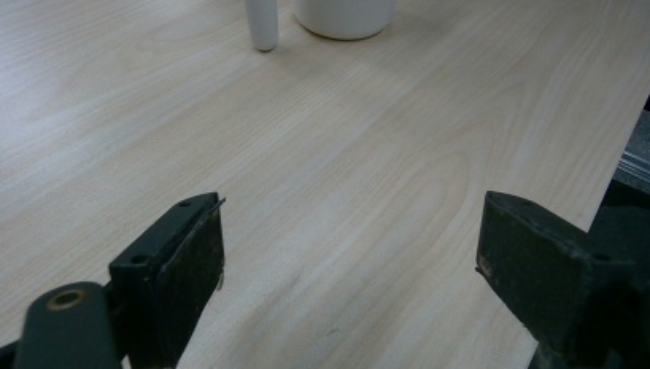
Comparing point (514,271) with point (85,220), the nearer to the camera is point (514,271).
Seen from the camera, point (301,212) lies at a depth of 151 millimetres.
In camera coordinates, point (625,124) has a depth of 195 millimetres.
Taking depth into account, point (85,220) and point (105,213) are 8 millimetres apart.
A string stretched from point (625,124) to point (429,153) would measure 120 millimetres.
